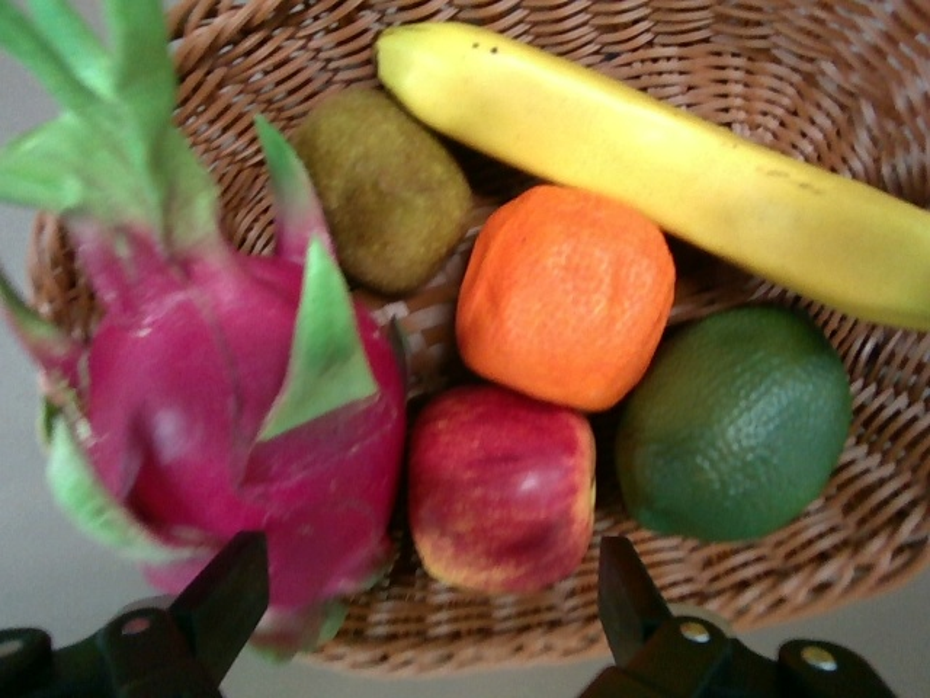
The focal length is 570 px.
> Suppose a gust pushed the banana leftward in the camera's view. Would that bring it nearer to the apple side to side?
yes
> Hand placement for shoving the banana toward the gripper: right or left side of it, from the camera's view?
right
> If you tore the picture into two strips with a vertical tear separating the green fruit at [737, 418] from the apple, which strip would the green fruit at [737, 418] be on, the left or right strip?
right
> Ranking the objects by how close they appear to the image's bottom edge, closest first, does the banana rank above the apple?
no
> In a list sorted by decreasing x-coordinate, would an object exactly at the image centre come after or before the green fruit at [737, 418]?
after
